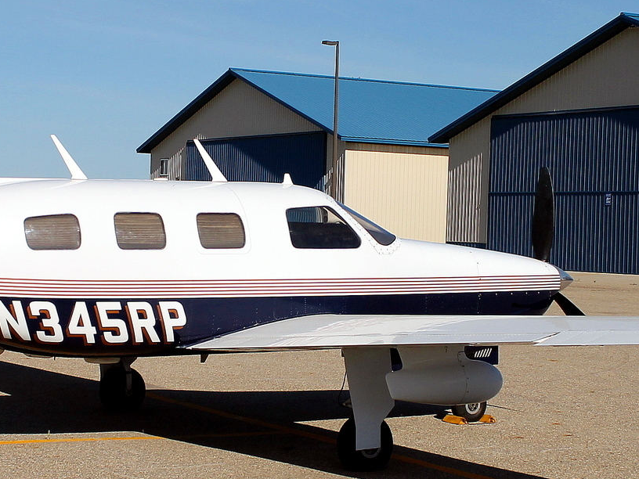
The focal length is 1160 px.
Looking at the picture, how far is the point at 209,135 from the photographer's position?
193ft

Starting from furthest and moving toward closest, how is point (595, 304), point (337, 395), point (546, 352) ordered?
point (595, 304), point (546, 352), point (337, 395)

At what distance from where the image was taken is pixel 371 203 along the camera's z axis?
2033 inches

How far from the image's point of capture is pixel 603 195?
4298 centimetres

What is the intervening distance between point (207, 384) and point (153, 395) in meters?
1.14

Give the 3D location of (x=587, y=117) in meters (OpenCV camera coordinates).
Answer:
(9.92, -4.50, 43.51)

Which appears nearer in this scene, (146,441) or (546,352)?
(146,441)

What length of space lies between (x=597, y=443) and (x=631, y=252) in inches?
1297

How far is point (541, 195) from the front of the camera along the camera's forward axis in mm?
13754

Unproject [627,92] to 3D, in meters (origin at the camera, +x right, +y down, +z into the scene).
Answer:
(11.04, -5.26, 42.27)

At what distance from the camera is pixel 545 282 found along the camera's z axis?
11.2 m

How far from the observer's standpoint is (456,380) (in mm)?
9357

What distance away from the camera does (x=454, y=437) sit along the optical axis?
10.6 meters

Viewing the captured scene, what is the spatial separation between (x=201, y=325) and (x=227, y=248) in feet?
2.36

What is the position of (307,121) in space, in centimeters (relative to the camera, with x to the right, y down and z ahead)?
(-56, -535, 5276)

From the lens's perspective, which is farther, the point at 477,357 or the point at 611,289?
the point at 611,289

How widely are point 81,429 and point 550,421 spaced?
4.58 metres

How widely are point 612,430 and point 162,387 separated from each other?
509 centimetres

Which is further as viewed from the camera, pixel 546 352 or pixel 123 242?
pixel 546 352

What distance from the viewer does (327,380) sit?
46.7 ft

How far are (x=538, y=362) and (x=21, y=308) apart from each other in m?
9.16

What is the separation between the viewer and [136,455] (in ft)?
30.5

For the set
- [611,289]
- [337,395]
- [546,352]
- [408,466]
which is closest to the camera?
[408,466]
